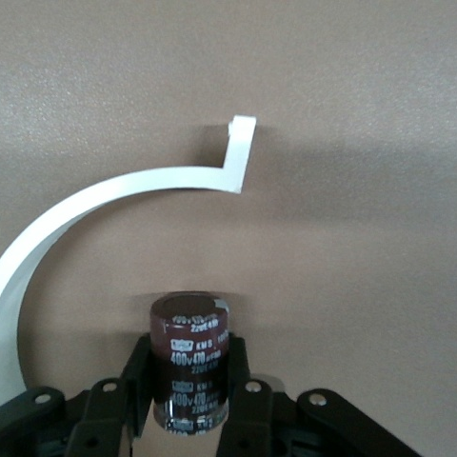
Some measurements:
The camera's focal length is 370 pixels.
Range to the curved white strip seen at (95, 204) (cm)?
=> approximately 12.2 centimetres
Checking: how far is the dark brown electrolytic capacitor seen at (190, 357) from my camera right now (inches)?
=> approximately 5.2 inches
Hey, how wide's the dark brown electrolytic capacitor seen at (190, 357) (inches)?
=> approximately 1.1 inches
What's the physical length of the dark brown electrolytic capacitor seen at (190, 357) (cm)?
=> approximately 5.3 centimetres
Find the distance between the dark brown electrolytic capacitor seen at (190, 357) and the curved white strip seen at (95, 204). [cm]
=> approximately 6.3 centimetres
